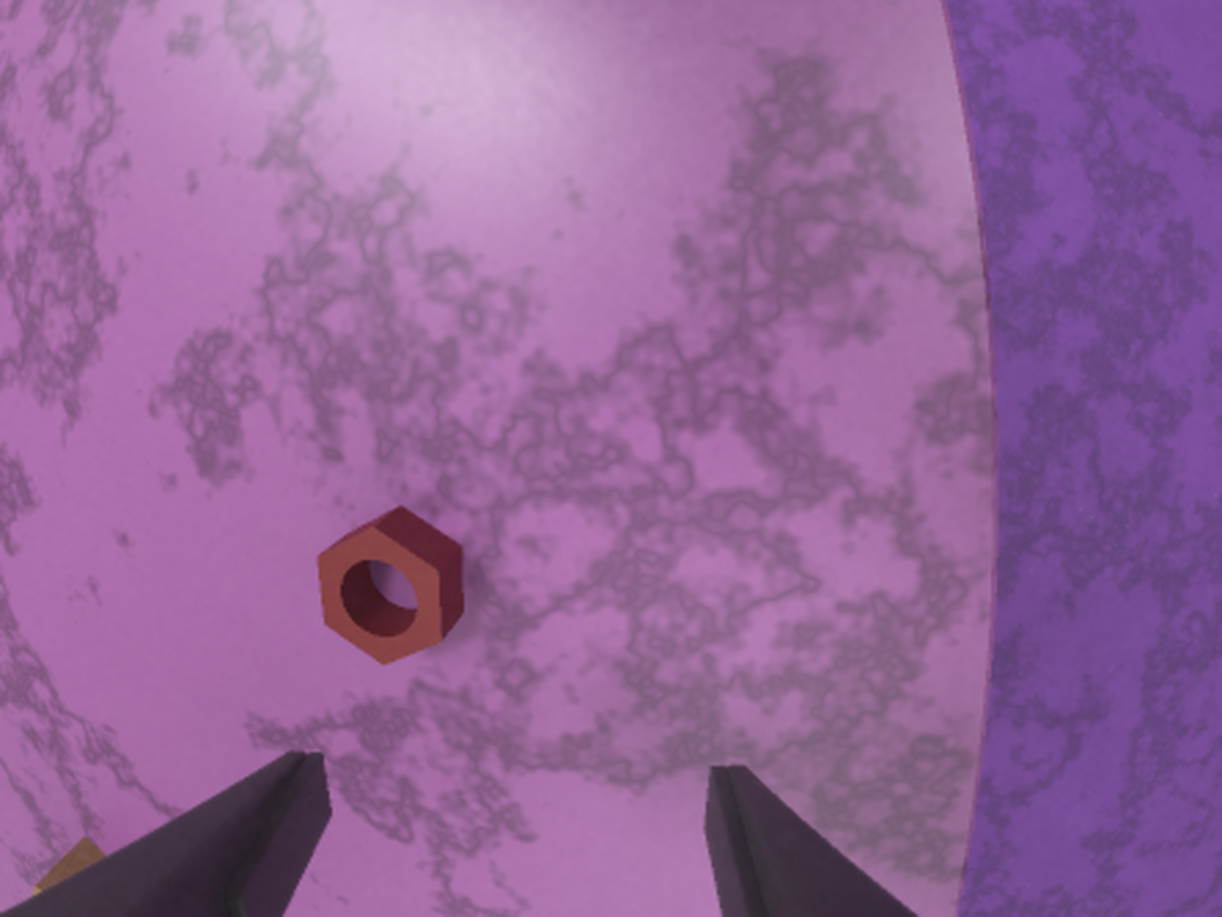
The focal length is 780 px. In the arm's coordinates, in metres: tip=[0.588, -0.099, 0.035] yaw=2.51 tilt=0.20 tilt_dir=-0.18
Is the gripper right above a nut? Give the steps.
Nut: at (372, 608)
Spot straight below the gripper: (608, 570)
Offset right in the picture ≈ -0.059 m
Offset up in the picture ≈ -0.012 m
Picture right, in the arm's axes = (cos(yaw), sin(yaw)) = (cos(2.51), sin(2.51)) = (-0.807, 0.590)
Picture up, in the arm's axes = (-sin(yaw), cos(yaw)) = (-0.590, -0.807)
Move = offset right × picture right + offset up × picture up = -0.059 × (-0.807, 0.590) + (-0.012) × (-0.590, -0.807) = (0.055, -0.025) m
Goal = tip + move = (0.588, -0.099) + (0.055, -0.025) = (0.643, -0.124) m
Length of the move = √(0.055² + (-0.025)²) = 0.060 m
Lined up (within 0.02 m)? 0.060 ≥ 0.02, so no
